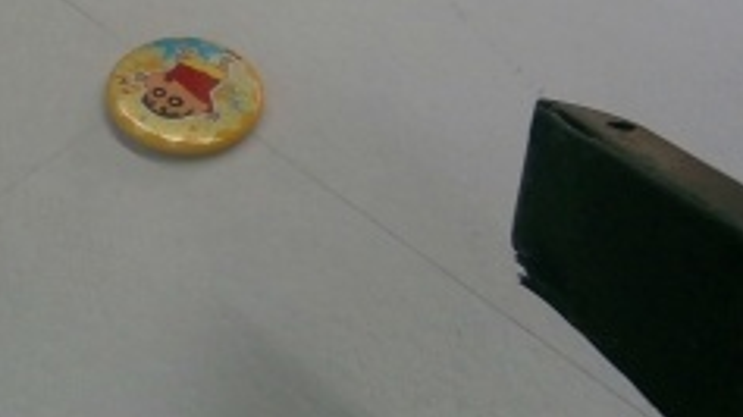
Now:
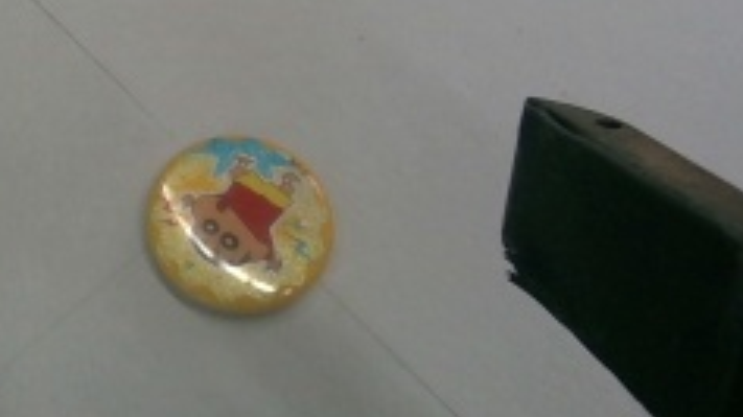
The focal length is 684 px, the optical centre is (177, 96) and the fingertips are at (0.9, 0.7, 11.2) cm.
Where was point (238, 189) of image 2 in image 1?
[182, 68]
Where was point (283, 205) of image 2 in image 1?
[220, 77]
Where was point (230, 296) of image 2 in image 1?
[177, 140]
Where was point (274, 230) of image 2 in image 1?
[213, 94]
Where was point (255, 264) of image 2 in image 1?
[197, 116]
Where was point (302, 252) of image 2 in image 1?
[237, 107]
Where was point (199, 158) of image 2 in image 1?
[149, 50]
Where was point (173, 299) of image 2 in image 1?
[125, 149]
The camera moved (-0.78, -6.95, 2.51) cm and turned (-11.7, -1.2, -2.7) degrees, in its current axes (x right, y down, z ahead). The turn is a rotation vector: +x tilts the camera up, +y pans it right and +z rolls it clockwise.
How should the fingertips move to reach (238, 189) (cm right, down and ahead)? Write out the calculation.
In image 1: (182, 68)
Lens distortion: small
With the camera's turn undone = (182, 68) rotated by (11.7, 1.2, 2.7) degrees = (201, -74)
Disparity in y = -74 − 189 = -263 px
Pixels from centre = -74 − 96 = -170 px
Depth = (focal length × move down − pixels from centre × move ahead) ÷ disparity = (684 × (-6.95) − (-170) × 2.51) ÷ (-263) = (-4753.8 − (-426.7)) ÷ (-263) = -4327.1 ÷ (-263) = 16.5 cm
Right of the camera = (x − centre x) × depth ÷ focal length = (238 − 177) × 16.5 ÷ 684 = 1.5 cm
Down from the camera = (y − centre y) × depth ÷ focal length = (189 − 96) × 16.5 ÷ 684 = 2.2 cm
Offset = (right, down, depth) − fingertips = (1.5, 2.2, 16.5) − (0.9, 0.7, 11.2) = (0.6, 1.5, 5.3) cm
Would the fingertips close on that exact spot? no
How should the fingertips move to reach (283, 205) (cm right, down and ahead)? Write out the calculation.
In image 1: (220, 77)
Lens distortion: small
With the camera's turn undone = (220, 77) rotated by (11.7, 1.2, 2.7) degrees = (240, -63)
Disparity in y = -63 − 205 = -268 px
Pixels from centre = -63 − 96 = -159 px
Depth = (focal length × move down − pixels from centre × move ahead) ÷ disparity = (684 × (-6.95) − (-159) × 2.51) ÷ (-268) = (-4753.8 − (-399.09)) ÷ (-268) = -4354.71 ÷ (-268) = 16.2 cm
Right of the camera = (x − centre x) × depth ÷ focal length = (283 − 177) × 16.2 ÷ 684 = 2.5 cm
Down from the camera = (y − centre y) × depth ÷ focal length = (205 − 96) × 16.2 ÷ 684 = 2.6 cm
Offset = (right, down, depth) − fingertips = (2.5, 2.6, 16.2) − (0.9, 0.7, 11.2) = (1.6, 1.9, 5.0) cm
Would the fingertips close on that exact spot? no
